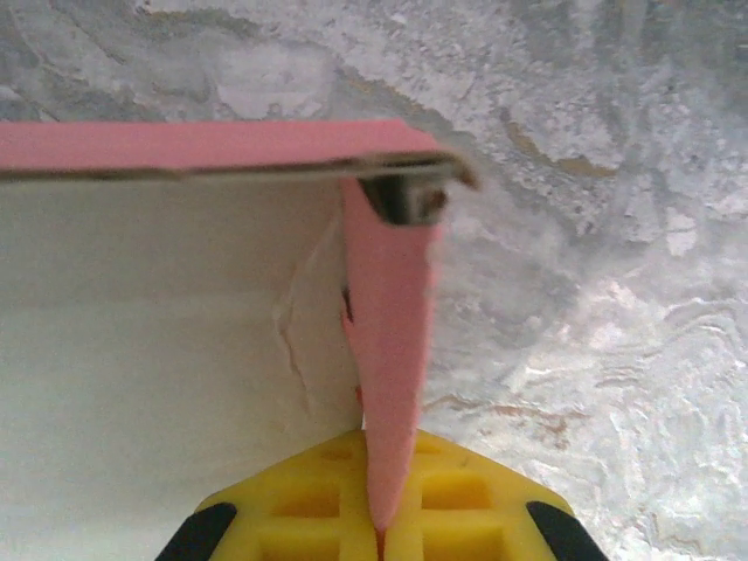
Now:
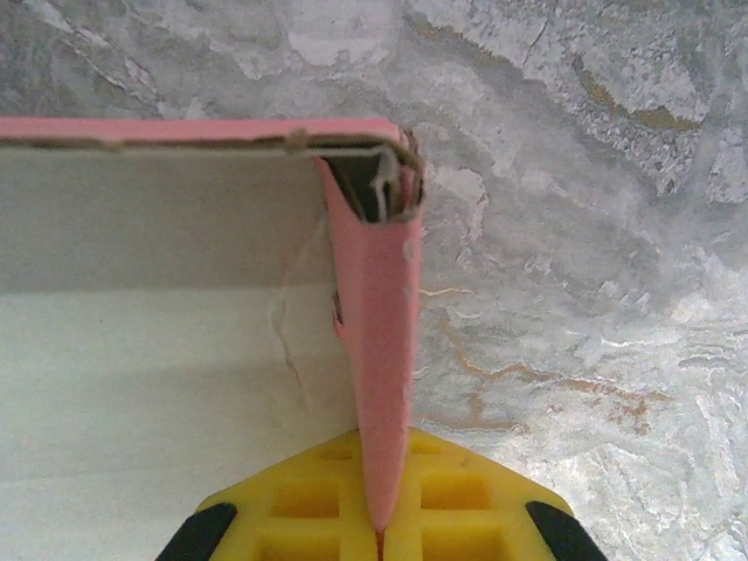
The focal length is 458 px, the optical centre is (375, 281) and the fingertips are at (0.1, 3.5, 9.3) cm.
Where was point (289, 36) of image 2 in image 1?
[218, 90]
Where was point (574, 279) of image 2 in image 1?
[501, 316]
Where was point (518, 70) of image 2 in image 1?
[448, 123]
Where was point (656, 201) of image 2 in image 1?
[576, 242]
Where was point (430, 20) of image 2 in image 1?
[362, 74]
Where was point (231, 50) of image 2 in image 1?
[157, 104]
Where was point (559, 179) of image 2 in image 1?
[487, 224]
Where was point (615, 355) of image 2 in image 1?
[538, 382]
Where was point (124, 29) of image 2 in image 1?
[38, 81]
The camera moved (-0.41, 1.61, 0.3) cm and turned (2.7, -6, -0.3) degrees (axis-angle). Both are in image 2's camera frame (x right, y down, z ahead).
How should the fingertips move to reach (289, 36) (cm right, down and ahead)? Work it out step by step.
Same point in image 1: (218, 90)
Lens distortion: small
Corrected for the turn = (218, 90) rotated by (-2.7, 6, 0.3) degrees = (273, 119)
Shift in y = 119 − 36 = 83 px
Pixels from centre = 119 − 281 = -162 px
Depth = (focal length × move down − pixels from centre × move ahead) ÷ shift = (458 × 1.61 − (-162) × 0.3) ÷ 83 = (737.38 − (-48.6)) ÷ 83 = 785.98 ÷ 83 = 9.5 cm
Right of the camera = (x − centre x) × depth ÷ focal length = (289 − 375) × 9.5 ÷ 458 = -1.8 cm
Down from the camera = (y − centre y) × depth ÷ focal length = (36 − 281) × 9.5 ÷ 458 = -5.1 cm
Offset = (right, down, depth) − fingertips = (-1.8, -5.1, 9.5) − (0.1, 3.5, 9.3) = (-1.9, -8.6, 0.2) cm
If I closed now, would that point be between the fingertips? no
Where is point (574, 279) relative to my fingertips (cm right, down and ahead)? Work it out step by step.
Same point in image 1: (501, 316)
Lens distortion: small
Corrected for the turn = (501, 316) rotated by (-2.7, 6, 0.3) degrees = (555, 340)
Shift in y = 340 − 279 = 61 px
Pixels from centre = 340 − 281 = 59 px
Depth = (focal length × move down − pixels from centre × move ahead) ÷ shift = (458 × 1.61 − 59 × 0.3) ÷ 61 = (737.38 − 17.7) ÷ 61 = 719.68 ÷ 61 = 11.8 cm
Right of the camera = (x − centre x) × depth ÷ focal length = (574 − 375) × 11.8 ÷ 458 = 5.1 cm
Down from the camera = (y − centre y) × depth ÷ focal length = (279 − 281) × 11.8 ÷ 458 = -0.1 cm
Offset = (right, down, depth) − fingertips = (5.1, -0.1, 11.8) − (0.1, 3.5, 9.3) = (5.0, -3.6, 2.5) cm
If I closed now, would that point be between the fingertips? no
